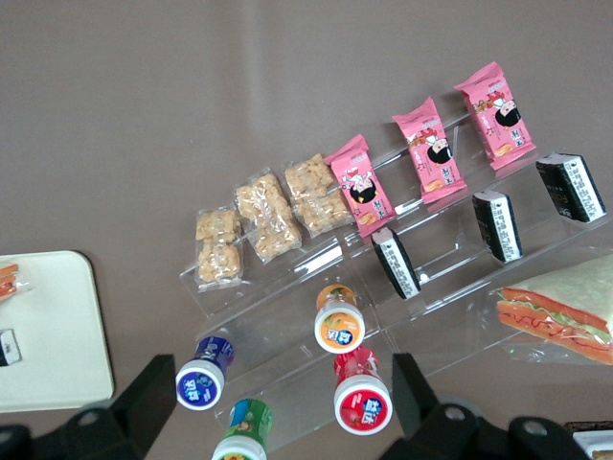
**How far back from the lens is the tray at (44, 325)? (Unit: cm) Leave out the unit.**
59.7

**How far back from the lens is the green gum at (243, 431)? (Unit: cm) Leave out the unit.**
38.3

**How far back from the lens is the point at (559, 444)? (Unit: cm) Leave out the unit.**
8.4

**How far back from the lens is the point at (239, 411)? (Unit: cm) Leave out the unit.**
42.1

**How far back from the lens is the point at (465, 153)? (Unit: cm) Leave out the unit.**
52.5

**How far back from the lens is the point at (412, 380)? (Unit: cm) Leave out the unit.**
11.5

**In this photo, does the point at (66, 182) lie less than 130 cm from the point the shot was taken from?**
yep

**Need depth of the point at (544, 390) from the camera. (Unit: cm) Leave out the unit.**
58.2

